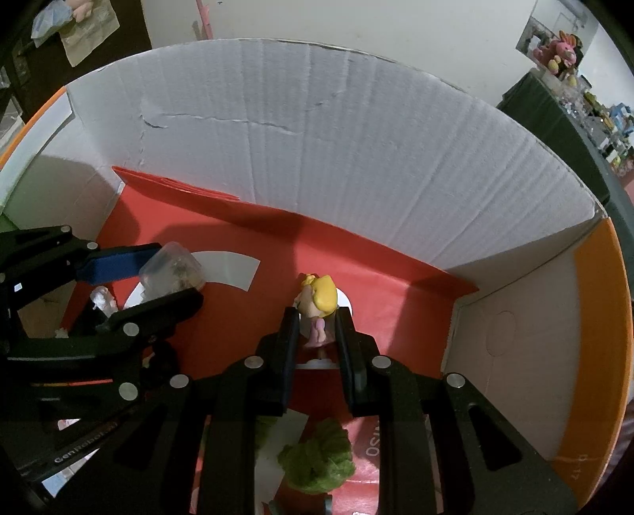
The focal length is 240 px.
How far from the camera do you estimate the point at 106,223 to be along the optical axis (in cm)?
13.8

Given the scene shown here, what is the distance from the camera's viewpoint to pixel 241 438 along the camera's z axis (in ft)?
0.16

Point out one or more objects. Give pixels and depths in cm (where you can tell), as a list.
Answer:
- white cardboard box [356, 158]
- small clear plastic case [172, 271]
- little figurine [317, 309]: 11.1 cm

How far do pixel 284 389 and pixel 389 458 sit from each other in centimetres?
4.0

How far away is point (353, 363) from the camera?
0.08 meters

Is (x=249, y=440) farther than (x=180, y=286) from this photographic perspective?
No

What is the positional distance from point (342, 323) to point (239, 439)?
0.07 metres

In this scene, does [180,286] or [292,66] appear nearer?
[292,66]

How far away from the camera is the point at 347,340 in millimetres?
90

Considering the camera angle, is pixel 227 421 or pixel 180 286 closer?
pixel 227 421

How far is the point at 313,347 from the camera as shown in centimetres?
11.1

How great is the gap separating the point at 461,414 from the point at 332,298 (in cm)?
7.6

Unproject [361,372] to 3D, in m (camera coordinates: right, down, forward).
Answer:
(0.017, 0.033, 0.074)

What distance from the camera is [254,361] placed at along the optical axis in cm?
7.6

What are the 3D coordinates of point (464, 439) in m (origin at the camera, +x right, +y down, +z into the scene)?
(0.041, 0.045, 0.043)

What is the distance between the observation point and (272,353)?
8.3 cm

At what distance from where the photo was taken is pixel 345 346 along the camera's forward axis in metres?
0.09
